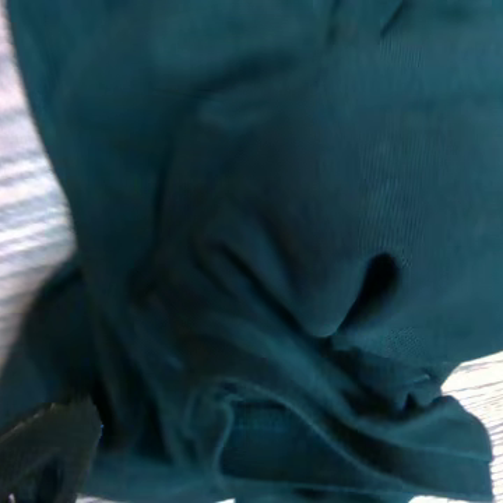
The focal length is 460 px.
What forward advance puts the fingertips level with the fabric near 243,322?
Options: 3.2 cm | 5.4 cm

5.4 cm

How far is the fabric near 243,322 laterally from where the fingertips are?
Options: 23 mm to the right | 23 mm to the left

23 mm to the left

